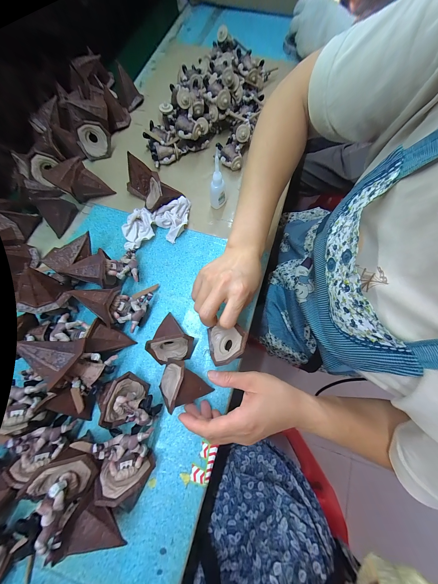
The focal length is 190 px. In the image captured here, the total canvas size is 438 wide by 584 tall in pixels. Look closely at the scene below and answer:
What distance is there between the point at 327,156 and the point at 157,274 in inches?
26.07

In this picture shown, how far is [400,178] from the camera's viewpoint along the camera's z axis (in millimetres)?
180

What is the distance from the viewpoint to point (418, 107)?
17.3 cm

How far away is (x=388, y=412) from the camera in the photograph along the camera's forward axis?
0.861ft

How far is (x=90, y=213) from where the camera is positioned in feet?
1.267

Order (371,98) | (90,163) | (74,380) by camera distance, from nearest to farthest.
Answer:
(371,98) → (74,380) → (90,163)

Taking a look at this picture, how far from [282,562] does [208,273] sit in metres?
0.428

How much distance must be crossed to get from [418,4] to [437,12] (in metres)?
0.021

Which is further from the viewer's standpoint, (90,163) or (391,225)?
(90,163)

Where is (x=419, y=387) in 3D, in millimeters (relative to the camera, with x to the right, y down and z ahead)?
(165, 79, 160)

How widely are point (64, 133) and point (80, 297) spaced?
1.235 feet

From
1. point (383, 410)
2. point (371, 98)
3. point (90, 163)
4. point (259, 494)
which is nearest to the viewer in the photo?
point (371, 98)

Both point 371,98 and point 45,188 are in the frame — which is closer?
point 371,98

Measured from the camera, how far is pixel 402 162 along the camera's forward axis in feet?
0.596

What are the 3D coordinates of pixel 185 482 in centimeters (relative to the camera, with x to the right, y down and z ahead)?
(-4.4, 24.9, 25.4)

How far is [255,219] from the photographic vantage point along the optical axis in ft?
0.865

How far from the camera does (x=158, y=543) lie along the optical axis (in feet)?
0.783

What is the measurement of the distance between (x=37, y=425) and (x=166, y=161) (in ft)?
1.593

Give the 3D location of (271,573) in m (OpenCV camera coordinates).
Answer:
(0.074, 0.397, 0.274)

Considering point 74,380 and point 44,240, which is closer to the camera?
point 74,380

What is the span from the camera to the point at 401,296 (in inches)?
6.87

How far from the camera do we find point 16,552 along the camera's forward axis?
0.171 m

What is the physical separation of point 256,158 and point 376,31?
137 millimetres
